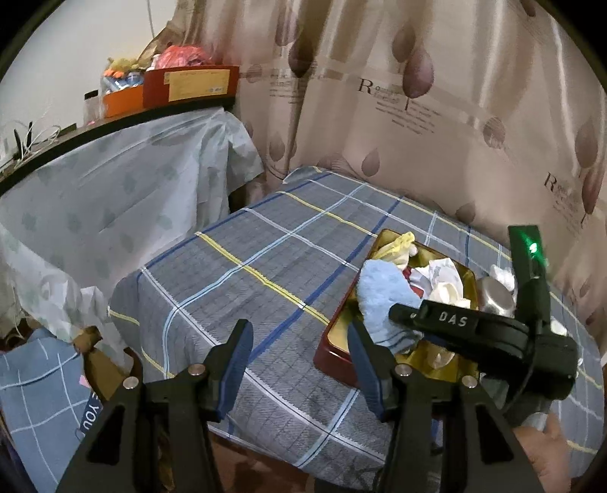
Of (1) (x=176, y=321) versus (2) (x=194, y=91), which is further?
(2) (x=194, y=91)

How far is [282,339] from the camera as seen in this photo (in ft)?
0.778

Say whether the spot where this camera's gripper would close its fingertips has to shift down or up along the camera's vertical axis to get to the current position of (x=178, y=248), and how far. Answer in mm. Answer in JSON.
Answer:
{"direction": "up", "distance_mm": 56}

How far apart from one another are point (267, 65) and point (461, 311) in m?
0.818

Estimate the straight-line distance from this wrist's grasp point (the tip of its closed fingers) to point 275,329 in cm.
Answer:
12.4

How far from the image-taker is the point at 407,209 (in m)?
0.519

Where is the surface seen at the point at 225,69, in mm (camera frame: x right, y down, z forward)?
(-251, -656, 565)

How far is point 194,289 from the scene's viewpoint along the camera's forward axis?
26.8 cm

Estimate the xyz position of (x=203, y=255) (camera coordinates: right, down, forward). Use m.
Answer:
(-0.139, -0.009, 0.316)

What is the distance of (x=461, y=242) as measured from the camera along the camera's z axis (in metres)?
0.448

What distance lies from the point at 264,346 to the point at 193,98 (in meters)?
0.749

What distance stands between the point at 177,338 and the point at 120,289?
18.5cm

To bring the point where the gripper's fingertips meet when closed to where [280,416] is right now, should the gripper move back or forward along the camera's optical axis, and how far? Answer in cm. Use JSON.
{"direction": "forward", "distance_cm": 4.5}

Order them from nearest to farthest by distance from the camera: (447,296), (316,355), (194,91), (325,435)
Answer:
(325,435)
(316,355)
(447,296)
(194,91)

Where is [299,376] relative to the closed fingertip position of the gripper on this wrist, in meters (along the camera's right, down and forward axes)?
(0.001, 0.077, 0.078)

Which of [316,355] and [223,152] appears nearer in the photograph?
[316,355]

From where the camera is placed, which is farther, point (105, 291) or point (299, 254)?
point (105, 291)

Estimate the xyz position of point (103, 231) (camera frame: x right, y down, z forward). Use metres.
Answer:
(-0.571, -0.090, 0.497)

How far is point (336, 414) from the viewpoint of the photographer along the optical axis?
0.593 ft

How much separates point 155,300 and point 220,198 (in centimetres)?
64.6

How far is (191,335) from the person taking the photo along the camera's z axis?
0.220 metres

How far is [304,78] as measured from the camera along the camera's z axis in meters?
0.461

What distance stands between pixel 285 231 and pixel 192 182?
1.567 ft

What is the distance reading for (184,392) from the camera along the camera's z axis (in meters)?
0.061

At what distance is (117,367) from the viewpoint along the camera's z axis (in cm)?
34.9

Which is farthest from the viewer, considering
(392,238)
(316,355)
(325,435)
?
(392,238)

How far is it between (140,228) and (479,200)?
0.960 m
